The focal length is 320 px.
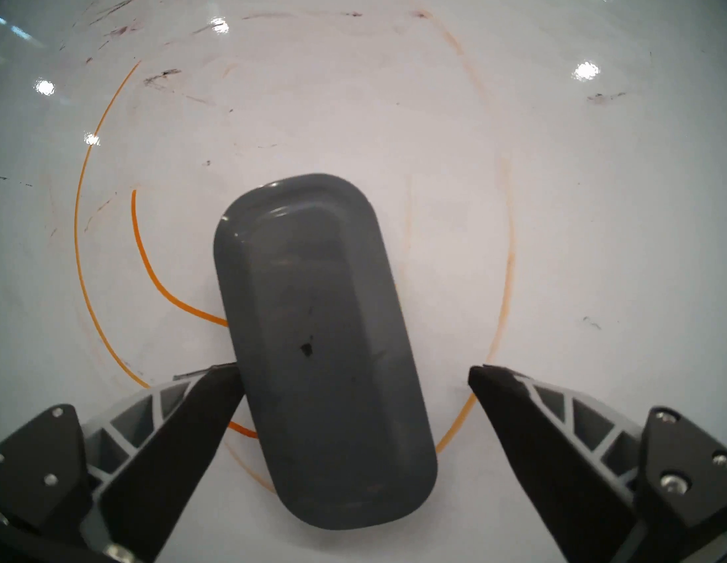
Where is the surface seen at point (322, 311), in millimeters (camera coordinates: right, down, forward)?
(-12, 9, 96)

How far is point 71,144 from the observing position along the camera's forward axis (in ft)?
0.457

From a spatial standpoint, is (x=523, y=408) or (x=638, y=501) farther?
(x=523, y=408)

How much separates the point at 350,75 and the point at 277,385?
12.6cm

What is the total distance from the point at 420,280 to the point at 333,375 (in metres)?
0.053

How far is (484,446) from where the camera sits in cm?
12.6

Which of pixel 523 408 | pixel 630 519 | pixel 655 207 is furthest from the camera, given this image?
pixel 655 207

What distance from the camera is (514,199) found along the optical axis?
125mm

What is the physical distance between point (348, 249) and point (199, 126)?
3.85 inches

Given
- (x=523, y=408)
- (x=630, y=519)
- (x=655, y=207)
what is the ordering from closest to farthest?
(x=630, y=519) → (x=523, y=408) → (x=655, y=207)

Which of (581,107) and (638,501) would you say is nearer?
(638,501)

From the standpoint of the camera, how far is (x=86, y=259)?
0.453 feet

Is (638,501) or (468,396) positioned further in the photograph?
(468,396)

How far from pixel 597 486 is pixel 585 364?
8.4cm

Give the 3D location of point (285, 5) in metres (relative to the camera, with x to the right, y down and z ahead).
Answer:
(-0.036, -0.129, 0.132)

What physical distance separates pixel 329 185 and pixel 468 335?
78 millimetres

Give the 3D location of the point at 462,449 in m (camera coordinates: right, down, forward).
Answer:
(0.041, 0.069, 0.126)

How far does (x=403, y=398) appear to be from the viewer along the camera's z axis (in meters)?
0.096

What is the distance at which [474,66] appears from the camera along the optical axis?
0.414 ft

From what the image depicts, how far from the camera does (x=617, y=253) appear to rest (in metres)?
0.122

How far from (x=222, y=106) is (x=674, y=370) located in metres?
0.233

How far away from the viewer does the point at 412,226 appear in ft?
0.420

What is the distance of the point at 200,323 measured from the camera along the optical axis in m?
0.134
